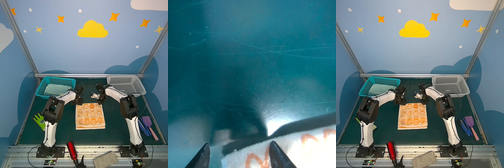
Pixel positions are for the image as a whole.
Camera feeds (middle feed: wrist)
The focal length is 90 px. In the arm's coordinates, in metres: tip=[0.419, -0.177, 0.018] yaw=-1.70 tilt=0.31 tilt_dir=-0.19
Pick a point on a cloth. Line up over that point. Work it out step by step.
Cloth: pixel (324, 145)
Going straight down, the gripper lands at: (238, 139)
Offset right in the picture ≈ 0.094 m
Offset up in the picture ≈ -0.008 m
Picture right, in the arm's axes = (cos(yaw), sin(yaw)) = (cos(-1.70), sin(-1.70)) = (-0.129, -0.992)
Picture up, in the arm's axes = (-sin(yaw), cos(yaw)) = (0.992, -0.129)
Move = offset right × picture right + offset up × picture up = 0.094 × (-0.129, -0.992) + (-0.008) × (0.992, -0.129) = (-0.020, -0.092) m
Target = tip + move = (0.419, -0.177) + (-0.020, -0.092) = (0.399, -0.269) m
Length of the move = √((-0.020)² + (-0.092)²) = 0.094 m
Lined up before moving (within 0.02 m)? 0.094 ≥ 0.02, so no
